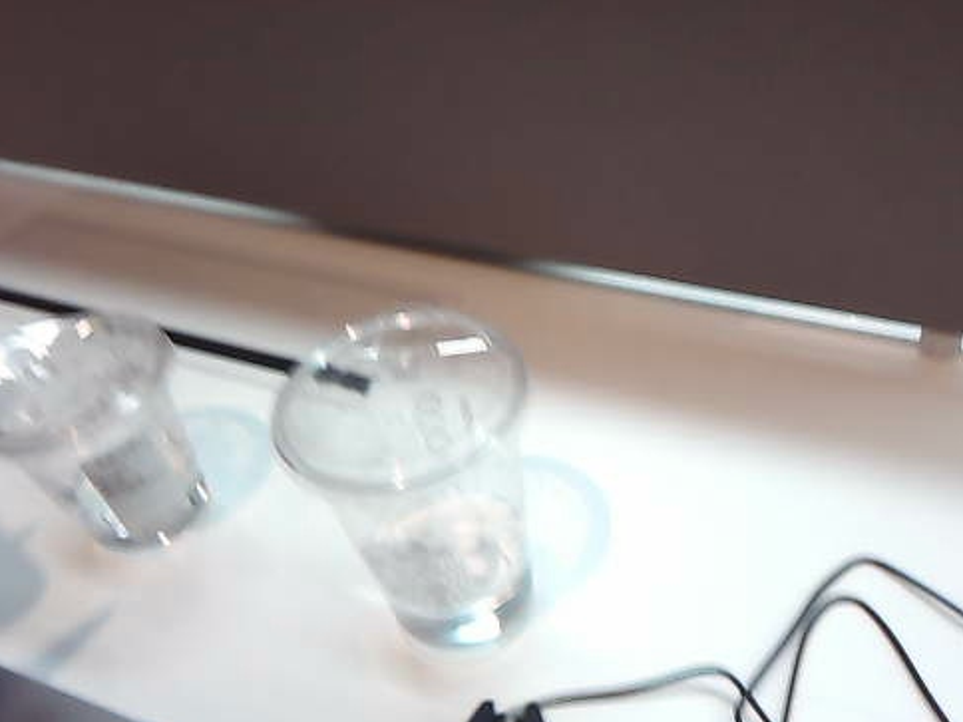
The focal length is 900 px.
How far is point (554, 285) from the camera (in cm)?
62.1
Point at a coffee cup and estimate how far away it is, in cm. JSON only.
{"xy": [90, 426], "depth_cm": 41.0}
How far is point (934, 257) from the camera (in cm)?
47.6
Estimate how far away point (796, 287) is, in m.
0.528
